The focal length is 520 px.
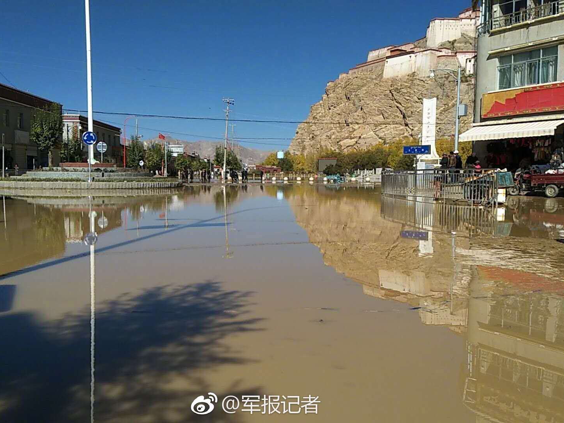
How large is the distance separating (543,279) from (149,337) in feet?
16.5

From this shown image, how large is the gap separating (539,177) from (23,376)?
24588 mm

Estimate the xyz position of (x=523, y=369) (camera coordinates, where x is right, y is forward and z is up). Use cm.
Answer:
(174, 384, -114)

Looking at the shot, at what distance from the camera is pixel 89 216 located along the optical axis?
1503cm

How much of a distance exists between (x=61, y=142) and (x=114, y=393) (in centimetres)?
5414

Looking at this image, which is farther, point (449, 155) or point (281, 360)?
point (449, 155)

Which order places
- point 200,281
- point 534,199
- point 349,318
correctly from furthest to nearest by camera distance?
point 534,199
point 200,281
point 349,318

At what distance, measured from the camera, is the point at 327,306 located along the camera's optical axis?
5.48 metres

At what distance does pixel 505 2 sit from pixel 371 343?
95.3 ft

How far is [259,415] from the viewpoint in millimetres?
3171

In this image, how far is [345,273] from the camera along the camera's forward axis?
722 centimetres

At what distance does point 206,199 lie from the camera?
79.3ft

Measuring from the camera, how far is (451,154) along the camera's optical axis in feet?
90.2

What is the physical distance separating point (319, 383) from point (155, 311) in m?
2.28

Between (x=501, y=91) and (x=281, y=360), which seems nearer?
(x=281, y=360)

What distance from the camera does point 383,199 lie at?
78.8ft

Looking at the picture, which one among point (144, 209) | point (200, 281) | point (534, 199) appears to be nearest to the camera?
point (200, 281)

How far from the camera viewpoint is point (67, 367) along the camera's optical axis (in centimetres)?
370

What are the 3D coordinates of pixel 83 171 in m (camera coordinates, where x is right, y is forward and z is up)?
(-12.41, 31.97, 2.49)

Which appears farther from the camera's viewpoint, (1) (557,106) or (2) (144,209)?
(1) (557,106)

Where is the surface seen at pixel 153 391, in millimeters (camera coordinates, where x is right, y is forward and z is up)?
(-847, 3385, -1181)

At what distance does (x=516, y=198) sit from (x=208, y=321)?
69.0 ft

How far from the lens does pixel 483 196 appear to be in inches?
732
